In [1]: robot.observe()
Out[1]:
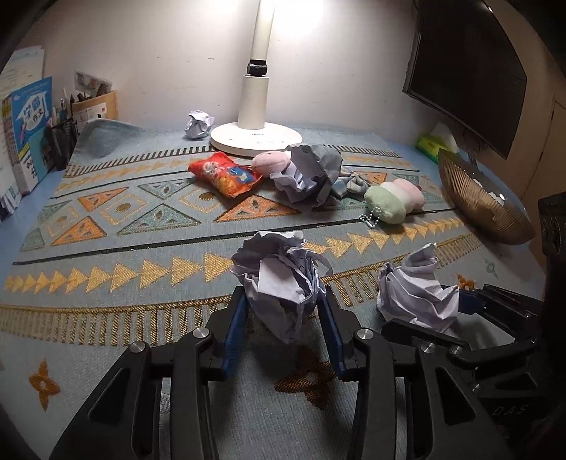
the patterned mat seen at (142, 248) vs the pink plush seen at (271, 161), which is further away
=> The pink plush sits farther back.
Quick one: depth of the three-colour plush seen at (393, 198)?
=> The camera is 21.1 centimeters from the three-colour plush seen at (393, 198).
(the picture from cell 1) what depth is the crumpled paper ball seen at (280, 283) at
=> Depth: 9.9 centimeters.
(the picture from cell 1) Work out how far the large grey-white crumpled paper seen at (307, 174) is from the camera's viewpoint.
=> Estimated at 19.3 centimeters.
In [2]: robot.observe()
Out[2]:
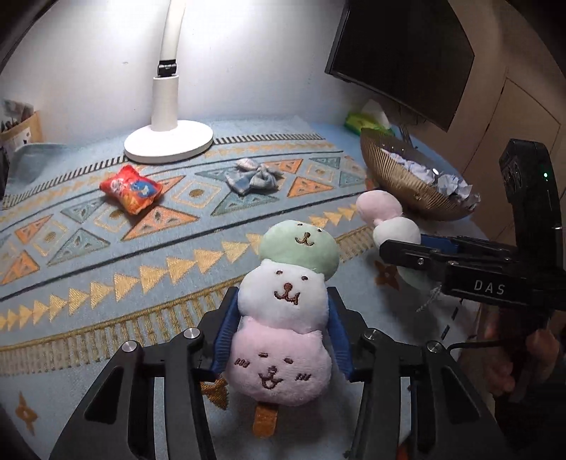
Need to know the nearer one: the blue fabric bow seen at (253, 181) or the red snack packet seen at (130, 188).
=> That would be the red snack packet.
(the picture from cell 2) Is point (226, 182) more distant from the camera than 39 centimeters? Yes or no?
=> No.
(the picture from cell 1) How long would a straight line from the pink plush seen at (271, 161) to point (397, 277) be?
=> About 16.7 centimeters.
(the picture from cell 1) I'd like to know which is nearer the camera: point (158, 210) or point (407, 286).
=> Point (407, 286), by the look of it.
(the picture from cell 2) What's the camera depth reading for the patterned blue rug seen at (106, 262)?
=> It's 14.7 centimeters away.
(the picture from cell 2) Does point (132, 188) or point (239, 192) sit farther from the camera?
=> Probably point (239, 192).
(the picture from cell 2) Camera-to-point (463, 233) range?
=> That's 34.2 centimeters.
